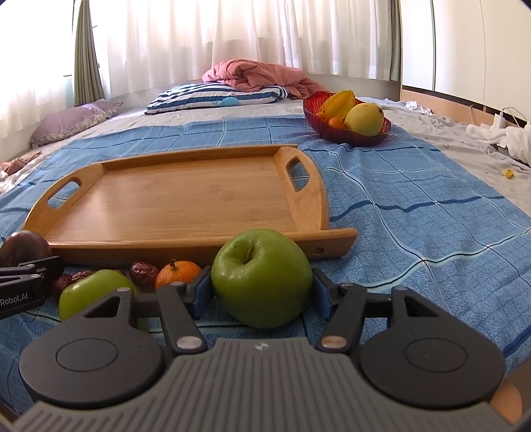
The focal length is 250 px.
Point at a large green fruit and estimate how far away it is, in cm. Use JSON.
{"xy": [261, 272], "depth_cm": 11.0}
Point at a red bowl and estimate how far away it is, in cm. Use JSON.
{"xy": [312, 102], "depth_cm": 56.8}
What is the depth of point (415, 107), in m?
1.078
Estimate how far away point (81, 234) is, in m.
0.223
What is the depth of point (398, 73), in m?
1.422
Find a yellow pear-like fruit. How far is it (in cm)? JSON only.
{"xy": [364, 119], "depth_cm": 46.0}
